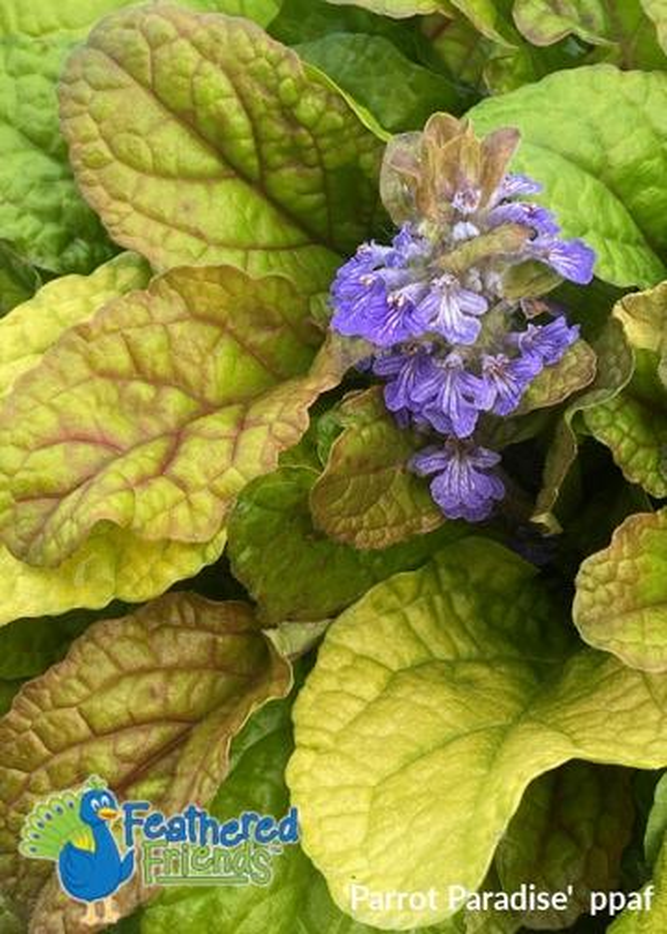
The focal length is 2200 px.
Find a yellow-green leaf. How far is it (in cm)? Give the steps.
Pixel: (373, 480)
Opposite edges: (364, 393), (378, 547)
Apparent size = √((378 − 364)² + (547 − 393)²) = 155 px
Actual size ≈ 3.1 cm
Depth = focal length × actual size / apparent size = 2200 × 3.1 / 155 = 44.0 cm
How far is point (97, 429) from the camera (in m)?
0.44
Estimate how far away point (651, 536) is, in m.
0.44
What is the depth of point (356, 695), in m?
0.45
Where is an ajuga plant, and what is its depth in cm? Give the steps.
Pixel: (458, 301)
Opposite edges: (458, 516), (462, 123)
Apparent size = √((462 − 458)² + (516 − 123)²) = 393 px
Actual size ≈ 7.7 cm
Depth = focal length × actual size / apparent size = 2200 × 7.7 / 393 = 43.1 cm
